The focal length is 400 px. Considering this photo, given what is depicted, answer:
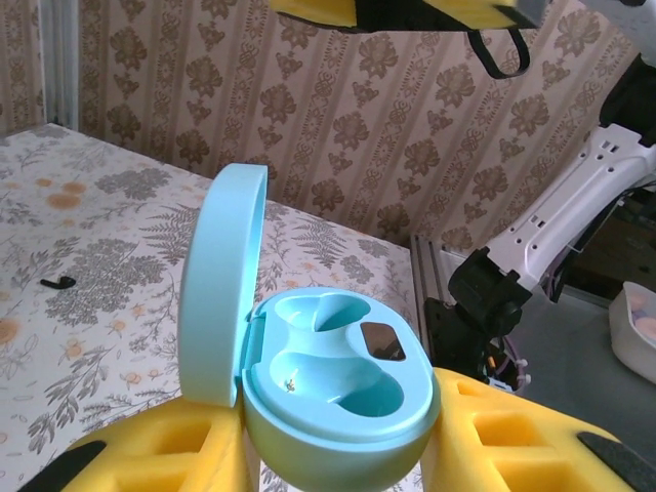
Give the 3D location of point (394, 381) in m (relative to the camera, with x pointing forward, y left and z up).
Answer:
(0.077, -0.012, -0.026)

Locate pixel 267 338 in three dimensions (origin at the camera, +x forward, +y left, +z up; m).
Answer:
(0.085, 0.014, -0.020)

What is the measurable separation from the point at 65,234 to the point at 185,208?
17.6 cm

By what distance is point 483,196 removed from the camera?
76.5 centimetres

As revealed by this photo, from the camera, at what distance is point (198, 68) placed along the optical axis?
0.71m

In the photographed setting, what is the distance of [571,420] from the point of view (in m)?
0.07

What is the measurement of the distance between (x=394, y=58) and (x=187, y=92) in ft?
1.25

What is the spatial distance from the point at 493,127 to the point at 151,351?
0.64 meters

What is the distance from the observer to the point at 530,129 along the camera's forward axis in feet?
2.29

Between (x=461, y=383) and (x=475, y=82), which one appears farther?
(x=475, y=82)

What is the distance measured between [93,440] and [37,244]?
1.685 ft

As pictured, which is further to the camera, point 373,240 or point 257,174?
point 373,240

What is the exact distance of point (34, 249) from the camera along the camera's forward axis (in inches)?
18.17

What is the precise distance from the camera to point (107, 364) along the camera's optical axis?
37.5 centimetres

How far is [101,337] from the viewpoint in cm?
39.7

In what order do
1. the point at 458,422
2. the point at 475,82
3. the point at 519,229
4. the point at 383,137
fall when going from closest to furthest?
the point at 458,422 → the point at 519,229 → the point at 475,82 → the point at 383,137

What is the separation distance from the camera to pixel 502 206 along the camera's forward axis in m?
0.77
